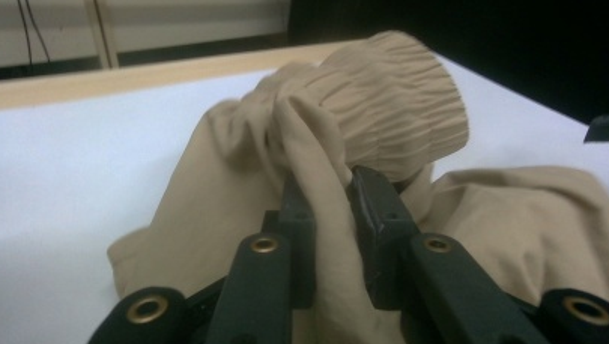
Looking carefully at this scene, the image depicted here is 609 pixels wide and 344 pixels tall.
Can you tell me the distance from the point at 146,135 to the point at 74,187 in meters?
0.08

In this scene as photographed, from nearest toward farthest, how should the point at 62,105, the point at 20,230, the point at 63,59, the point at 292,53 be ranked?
1. the point at 20,230
2. the point at 62,105
3. the point at 292,53
4. the point at 63,59

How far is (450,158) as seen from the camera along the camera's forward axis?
1.142 feet

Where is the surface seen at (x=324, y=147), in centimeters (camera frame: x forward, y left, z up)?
(9.9, -0.6, 0.7)

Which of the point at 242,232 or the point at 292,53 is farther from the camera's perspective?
the point at 292,53

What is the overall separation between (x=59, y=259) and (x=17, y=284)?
2.2 cm

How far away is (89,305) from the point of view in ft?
0.57

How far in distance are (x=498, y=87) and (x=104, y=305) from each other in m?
0.60

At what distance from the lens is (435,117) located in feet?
0.37

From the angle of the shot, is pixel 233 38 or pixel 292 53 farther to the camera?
pixel 233 38

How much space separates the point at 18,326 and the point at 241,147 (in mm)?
153

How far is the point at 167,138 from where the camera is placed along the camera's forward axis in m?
0.29

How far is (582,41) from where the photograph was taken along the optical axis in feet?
2.26

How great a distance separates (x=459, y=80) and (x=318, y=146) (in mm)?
521

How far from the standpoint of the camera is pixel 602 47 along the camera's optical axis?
673 millimetres

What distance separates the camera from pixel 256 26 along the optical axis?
65.75 inches

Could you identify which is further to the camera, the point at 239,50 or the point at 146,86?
the point at 239,50

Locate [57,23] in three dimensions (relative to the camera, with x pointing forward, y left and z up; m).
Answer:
(1.100, 0.849, 0.513)

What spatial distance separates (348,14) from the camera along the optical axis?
133.7cm

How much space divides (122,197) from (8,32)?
4.012 ft

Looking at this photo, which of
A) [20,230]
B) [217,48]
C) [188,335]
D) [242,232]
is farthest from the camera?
[217,48]

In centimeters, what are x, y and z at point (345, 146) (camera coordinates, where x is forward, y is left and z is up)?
(10.5, -1.3, 0.8)

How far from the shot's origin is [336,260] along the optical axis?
78mm
